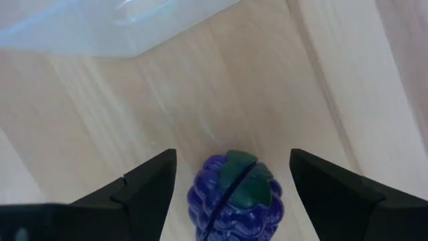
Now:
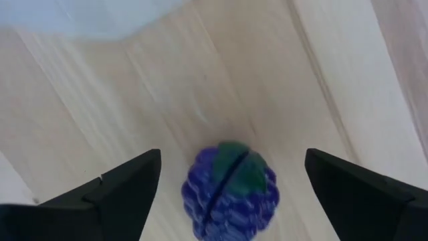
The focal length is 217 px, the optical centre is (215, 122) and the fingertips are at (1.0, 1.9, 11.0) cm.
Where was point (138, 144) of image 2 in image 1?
[144, 149]
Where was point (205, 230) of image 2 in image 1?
[207, 238]
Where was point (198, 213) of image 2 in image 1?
[202, 220]
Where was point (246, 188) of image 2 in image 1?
[251, 199]
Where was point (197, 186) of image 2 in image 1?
[203, 193]
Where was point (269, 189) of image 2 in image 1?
[273, 202]
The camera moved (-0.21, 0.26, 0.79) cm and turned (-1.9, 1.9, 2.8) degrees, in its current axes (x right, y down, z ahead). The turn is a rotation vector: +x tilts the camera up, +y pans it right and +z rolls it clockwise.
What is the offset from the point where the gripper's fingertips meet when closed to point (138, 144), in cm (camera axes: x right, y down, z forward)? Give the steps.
Match in image 1: (144, 149)
Lens distortion: small
Without the rotation = (144, 149) rotated by (1.9, -1.9, -2.8) degrees = (137, 146)
Parallax in y = 146 - 144 = 2 px, too small to triangulate
Depth ≈ 12.9 cm
Right of the camera = (x - centre x) * depth / focal length = (138 - 215) * 12.9 / 217 = -4.6 cm
Down from the camera = (y - centre y) * depth / focal length = (144 - 122) * 12.9 / 217 = 1.3 cm
Offset = (right, down, depth) - fingertips = (-4.6, 1.3, 12.9) - (1.0, 1.9, 11.0) = (-5.6, -0.6, 1.9) cm
If I closed now, would that point be between the fingertips? no
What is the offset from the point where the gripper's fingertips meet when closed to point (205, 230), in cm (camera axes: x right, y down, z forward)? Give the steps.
Match in image 1: (207, 238)
Lens distortion: small
Without the rotation = (207, 238) rotated by (1.9, -1.9, -2.8) degrees = (205, 229)
Parallax in y = 229 - 230 = -1 px, too small to triangulate
Depth ≈ 11.1 cm
Right of the camera = (x - centre x) * depth / focal length = (205 - 215) * 11.1 / 217 = -0.5 cm
Down from the camera = (y - centre y) * depth / focal length = (230 - 122) * 11.1 / 217 = 5.5 cm
Offset = (right, down, depth) - fingertips = (-0.5, 5.5, 11.1) - (1.0, 1.9, 11.0) = (-1.5, 3.6, 0.1) cm
If I closed now, would that point be between the fingertips? no
